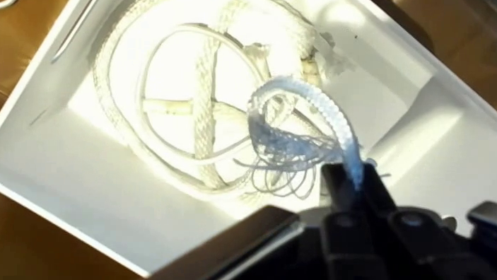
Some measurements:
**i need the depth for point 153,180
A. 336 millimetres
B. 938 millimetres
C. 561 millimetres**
C

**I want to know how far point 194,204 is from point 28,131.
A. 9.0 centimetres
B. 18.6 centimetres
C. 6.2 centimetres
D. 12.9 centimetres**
B

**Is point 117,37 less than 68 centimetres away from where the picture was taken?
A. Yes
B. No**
A

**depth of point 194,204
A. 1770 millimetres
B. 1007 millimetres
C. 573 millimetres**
C

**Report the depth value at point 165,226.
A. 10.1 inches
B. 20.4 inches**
B

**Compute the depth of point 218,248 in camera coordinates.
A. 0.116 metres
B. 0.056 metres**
A

